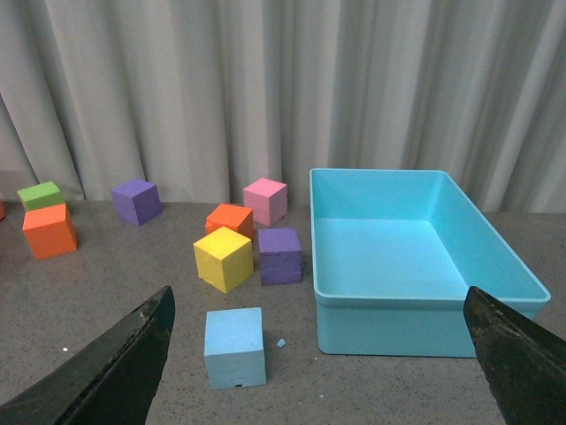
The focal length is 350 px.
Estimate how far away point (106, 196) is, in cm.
72.7
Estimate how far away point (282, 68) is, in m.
0.63
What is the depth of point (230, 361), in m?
0.35
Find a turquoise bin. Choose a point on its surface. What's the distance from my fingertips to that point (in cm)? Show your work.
Where the fingertips would meet: pixel (311, 295), depth ≈ 10.0 cm
Turquoise bin: pixel (403, 243), depth ≈ 59.9 cm
Forward = object depth − fingertip depth = 59.9 − 10.0 = 49.9 cm
Right of the fingertips ≈ 19.7 cm
Down from the fingertips ≈ 2.4 cm
Total distance = √(forward² + right² + down²) = √(49.9² + 19.7² + 2.4²) = 53.7 cm
